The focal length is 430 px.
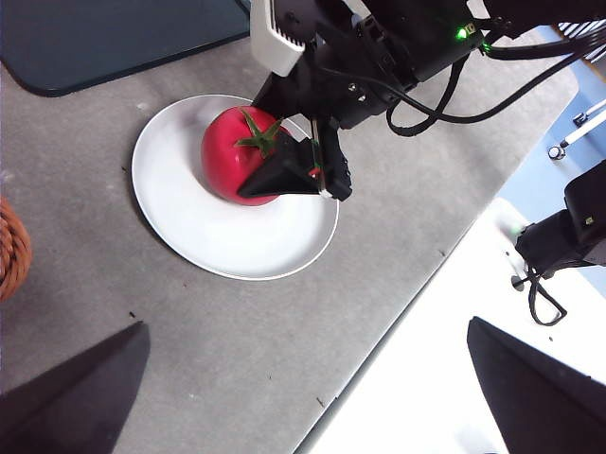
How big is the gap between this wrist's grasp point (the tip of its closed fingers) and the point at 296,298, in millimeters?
254

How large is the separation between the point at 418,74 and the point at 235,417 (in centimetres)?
27.2

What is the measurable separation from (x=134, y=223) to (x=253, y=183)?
0.10 meters

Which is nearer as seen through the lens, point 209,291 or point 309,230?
point 209,291

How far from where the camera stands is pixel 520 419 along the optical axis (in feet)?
0.32

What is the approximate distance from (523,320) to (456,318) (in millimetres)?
98

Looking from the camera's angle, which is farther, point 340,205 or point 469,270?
point 469,270

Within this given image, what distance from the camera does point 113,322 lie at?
30.4 cm

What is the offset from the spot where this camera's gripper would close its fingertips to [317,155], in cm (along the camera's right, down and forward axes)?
(0.5, -8.5, 20.5)

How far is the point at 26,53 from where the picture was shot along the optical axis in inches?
14.02

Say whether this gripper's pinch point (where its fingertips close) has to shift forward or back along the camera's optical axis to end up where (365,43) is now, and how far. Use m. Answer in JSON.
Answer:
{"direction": "forward", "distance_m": 0.159}

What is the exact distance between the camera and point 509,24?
10.35 inches

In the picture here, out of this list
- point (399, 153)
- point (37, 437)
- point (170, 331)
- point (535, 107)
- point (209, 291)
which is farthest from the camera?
point (535, 107)

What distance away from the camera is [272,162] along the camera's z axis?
1.077 feet

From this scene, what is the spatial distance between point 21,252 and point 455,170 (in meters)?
0.47

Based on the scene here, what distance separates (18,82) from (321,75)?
24.7cm

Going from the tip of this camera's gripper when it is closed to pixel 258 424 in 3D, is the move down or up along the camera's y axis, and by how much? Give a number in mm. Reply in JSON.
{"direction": "down", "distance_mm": 115}

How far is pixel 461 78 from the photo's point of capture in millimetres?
654

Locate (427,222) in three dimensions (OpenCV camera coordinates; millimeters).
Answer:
(133, -5, 487)

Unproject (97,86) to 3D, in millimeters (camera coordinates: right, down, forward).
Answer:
(-187, -124, 379)

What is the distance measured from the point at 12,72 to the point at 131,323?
0.743 feet

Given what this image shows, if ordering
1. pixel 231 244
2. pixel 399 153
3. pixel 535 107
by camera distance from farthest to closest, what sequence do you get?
pixel 535 107 > pixel 399 153 > pixel 231 244

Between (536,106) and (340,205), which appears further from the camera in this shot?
(536,106)

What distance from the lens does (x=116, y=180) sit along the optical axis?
350 mm

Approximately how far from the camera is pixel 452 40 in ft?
0.87

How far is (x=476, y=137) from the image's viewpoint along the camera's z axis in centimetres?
60.4

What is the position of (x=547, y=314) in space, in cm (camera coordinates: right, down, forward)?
(28.1, 10.3, 51.2)
